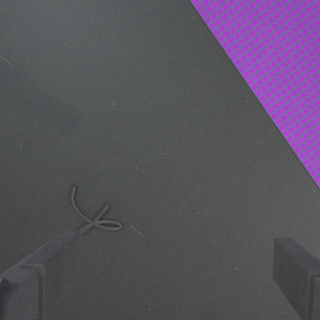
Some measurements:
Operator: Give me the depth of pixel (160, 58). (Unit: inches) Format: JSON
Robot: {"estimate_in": 10}
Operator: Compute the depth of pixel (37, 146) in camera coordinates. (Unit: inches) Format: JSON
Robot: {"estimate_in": 10}
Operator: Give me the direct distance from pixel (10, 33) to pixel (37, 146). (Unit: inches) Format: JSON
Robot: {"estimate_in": 4}
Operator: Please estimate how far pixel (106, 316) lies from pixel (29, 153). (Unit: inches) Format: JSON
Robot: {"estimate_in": 6}
